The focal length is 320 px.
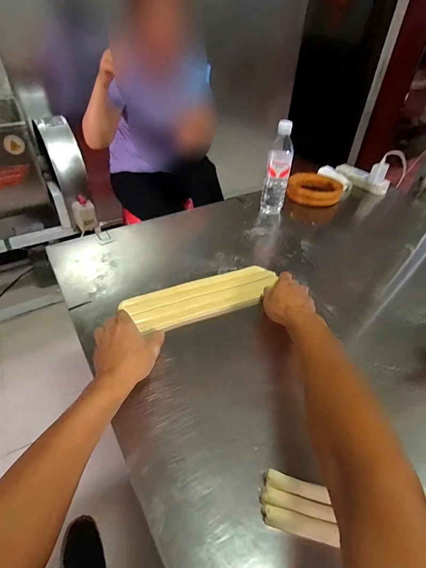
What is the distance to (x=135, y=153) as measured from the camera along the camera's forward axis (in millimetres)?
1394

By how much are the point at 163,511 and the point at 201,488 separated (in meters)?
0.05

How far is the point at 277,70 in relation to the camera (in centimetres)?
240.1

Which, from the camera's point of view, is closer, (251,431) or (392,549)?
(392,549)

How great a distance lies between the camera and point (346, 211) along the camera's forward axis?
1134 millimetres

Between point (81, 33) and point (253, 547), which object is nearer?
point (253, 547)

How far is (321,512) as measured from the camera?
0.34 metres

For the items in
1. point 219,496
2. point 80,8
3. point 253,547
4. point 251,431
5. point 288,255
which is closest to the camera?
point 253,547

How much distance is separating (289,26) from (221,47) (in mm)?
487

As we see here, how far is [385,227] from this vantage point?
116.9 cm

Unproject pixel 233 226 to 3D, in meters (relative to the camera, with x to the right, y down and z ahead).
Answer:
(0.062, -0.172, 0.955)

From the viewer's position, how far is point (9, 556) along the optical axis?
26.5 cm

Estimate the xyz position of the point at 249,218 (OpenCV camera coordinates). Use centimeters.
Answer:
(10.6, -19.4, 93.9)

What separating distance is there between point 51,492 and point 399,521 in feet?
0.99

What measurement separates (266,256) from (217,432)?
0.64 m

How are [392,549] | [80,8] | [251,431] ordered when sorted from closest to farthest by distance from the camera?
[392,549] < [251,431] < [80,8]

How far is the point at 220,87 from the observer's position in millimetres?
2476

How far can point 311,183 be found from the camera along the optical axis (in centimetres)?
99.4

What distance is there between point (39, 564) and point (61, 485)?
6.0cm

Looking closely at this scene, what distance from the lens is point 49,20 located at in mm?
1861

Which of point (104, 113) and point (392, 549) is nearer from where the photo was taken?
point (392, 549)

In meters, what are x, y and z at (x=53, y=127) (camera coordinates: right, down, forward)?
(-0.706, -0.692, 1.407)

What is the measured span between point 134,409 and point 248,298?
300 mm
